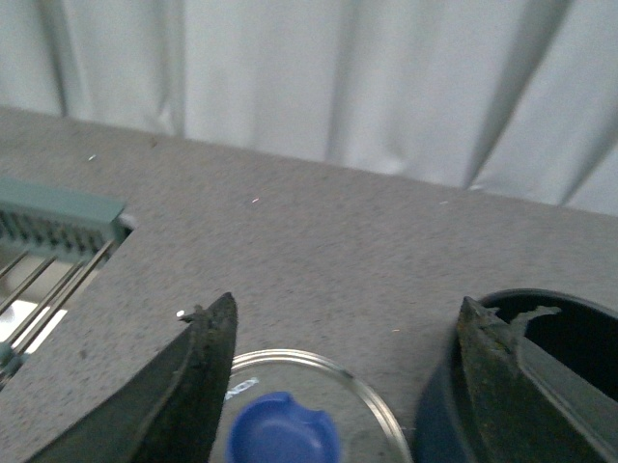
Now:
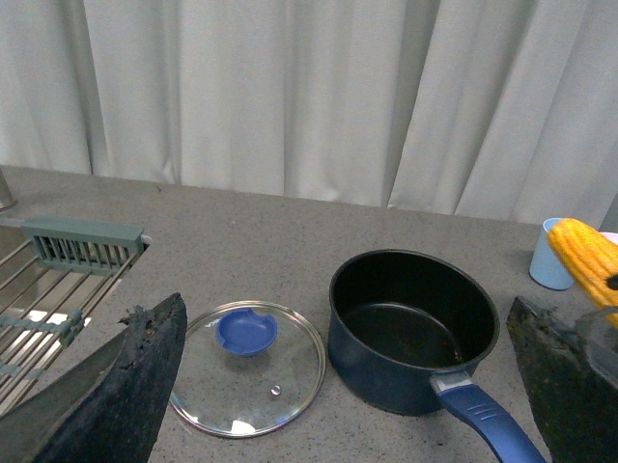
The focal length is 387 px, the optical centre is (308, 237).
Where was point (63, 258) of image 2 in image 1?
[13, 237]
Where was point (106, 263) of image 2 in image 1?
[74, 248]
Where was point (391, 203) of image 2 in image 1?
[478, 183]
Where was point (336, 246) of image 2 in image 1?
[406, 249]
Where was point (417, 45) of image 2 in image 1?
out of view
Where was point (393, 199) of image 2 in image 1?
[482, 179]
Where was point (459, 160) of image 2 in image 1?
[594, 129]
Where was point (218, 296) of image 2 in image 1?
hidden
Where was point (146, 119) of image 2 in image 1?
[134, 37]
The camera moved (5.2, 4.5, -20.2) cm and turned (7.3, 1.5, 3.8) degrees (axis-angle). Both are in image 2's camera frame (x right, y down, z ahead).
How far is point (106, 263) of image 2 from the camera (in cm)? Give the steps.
Match in image 1: (74, 248)
Lens distortion: small
Corrected for the turn = (74, 248) rotated by (-7.3, -1.5, -3.8) degrees = (59, 315)
Disparity in y = 315 − 263 = 52 px
Pixels from centre = 315 − 237 = 78 px
Depth = (focal length × move down − pixels from centre × move ahead) ÷ disparity = (387 × 4.5 − 78 × (-20.2)) ÷ 52 = (1741.5 − (-1575.6)) ÷ 52 = 3317.1 ÷ 52 = 63.8 cm
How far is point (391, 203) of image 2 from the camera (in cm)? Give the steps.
Match in image 1: (478, 183)
Lens distortion: small
Corrected for the turn = (478, 183) rotated by (-7.3, -1.5, -3.8) degrees = (462, 222)
Disparity in x = 462 − 391 = 71 px
Pixels from centre = 462 − 308 = 154 px
Depth = (focal length × move right − pixels from centre × move ahead) ÷ disparity = (387 × 5.2 − 154 × (-20.2)) ÷ 71 = (2012.4 − (-3110.8)) ÷ 71 = 5123.2 ÷ 71 = 72.2 cm
